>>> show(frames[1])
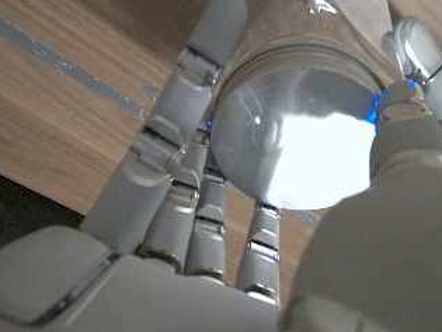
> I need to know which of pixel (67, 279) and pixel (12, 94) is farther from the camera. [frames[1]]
pixel (12, 94)
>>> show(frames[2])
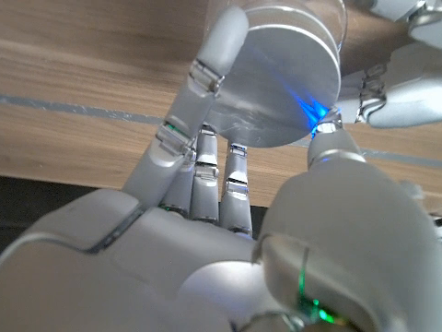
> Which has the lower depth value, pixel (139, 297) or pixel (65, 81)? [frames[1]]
pixel (139, 297)
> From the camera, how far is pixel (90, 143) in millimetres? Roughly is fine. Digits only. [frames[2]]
279
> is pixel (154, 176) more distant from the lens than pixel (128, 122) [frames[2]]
No.
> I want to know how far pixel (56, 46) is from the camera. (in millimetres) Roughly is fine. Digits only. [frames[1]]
229
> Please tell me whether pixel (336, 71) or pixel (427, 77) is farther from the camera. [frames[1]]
pixel (427, 77)
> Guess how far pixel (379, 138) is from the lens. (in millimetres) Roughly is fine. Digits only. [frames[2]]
288
